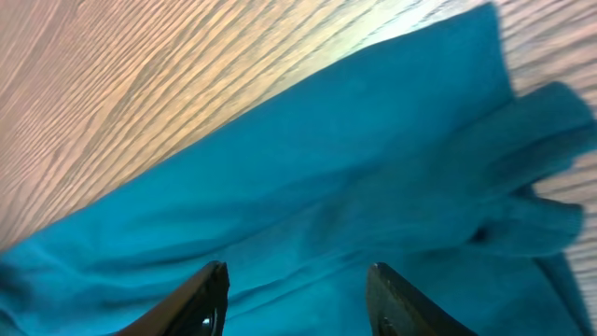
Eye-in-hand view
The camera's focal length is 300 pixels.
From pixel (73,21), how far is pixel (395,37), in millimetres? 278 millimetres
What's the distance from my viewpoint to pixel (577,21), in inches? 5.0 inches
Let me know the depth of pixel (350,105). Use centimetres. 16.8 centimetres
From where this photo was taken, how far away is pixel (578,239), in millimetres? 137 millimetres
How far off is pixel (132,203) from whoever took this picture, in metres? 0.255 metres
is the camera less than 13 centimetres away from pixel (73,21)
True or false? false
